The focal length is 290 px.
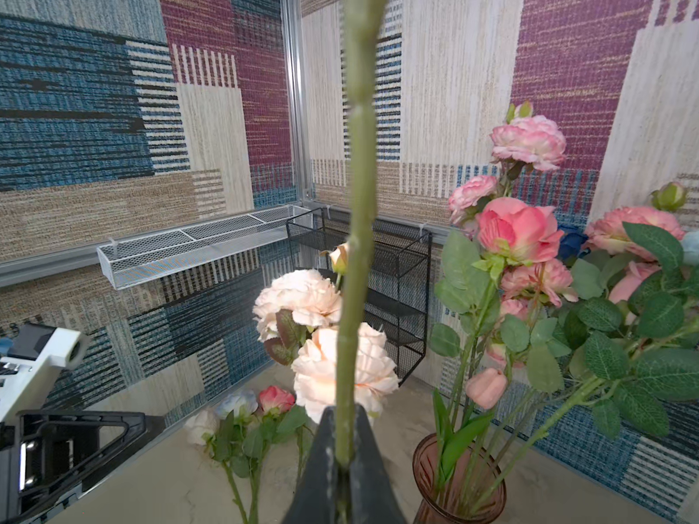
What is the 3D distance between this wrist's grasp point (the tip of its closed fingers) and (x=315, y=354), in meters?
0.107

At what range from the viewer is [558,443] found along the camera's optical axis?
593mm

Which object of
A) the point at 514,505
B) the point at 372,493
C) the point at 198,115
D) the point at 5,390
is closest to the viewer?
the point at 372,493

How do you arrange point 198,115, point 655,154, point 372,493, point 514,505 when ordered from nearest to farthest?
1. point 372,493
2. point 655,154
3. point 514,505
4. point 198,115

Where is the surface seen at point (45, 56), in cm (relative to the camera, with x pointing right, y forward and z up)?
(-45.3, 42.5, 28.7)

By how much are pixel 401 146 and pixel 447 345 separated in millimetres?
419

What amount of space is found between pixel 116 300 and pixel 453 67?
2.440ft

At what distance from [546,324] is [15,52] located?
761 millimetres

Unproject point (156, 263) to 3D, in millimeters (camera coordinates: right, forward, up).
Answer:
(-364, 547, -3)

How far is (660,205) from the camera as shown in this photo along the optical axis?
0.352m

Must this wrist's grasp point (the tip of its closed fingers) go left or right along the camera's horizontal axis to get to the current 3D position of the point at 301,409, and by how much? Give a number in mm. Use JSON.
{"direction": "left", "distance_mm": 34}

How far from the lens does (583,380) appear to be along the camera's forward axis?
11.40 inches

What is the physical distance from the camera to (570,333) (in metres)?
0.305

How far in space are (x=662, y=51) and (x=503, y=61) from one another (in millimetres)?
178

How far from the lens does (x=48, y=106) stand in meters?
0.438

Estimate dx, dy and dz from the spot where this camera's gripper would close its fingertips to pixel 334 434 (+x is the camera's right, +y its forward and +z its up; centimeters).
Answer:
(-0.1, -1.5, 0.6)

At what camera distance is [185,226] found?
62.7 centimetres

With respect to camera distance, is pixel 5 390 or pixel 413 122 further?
pixel 413 122

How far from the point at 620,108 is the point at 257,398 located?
82.9 cm

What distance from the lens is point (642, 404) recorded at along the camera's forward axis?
24.7cm

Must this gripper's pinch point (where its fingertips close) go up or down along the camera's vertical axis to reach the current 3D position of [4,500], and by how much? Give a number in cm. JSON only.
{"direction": "down", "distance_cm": 9.3}

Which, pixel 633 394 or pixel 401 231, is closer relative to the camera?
pixel 633 394

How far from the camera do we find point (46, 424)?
210 millimetres

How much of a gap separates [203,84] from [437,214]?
54.3cm

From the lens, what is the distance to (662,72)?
36.5 cm

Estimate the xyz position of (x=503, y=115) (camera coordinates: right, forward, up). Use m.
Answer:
(0.250, 0.484, 0.223)

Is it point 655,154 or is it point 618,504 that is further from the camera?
point 618,504
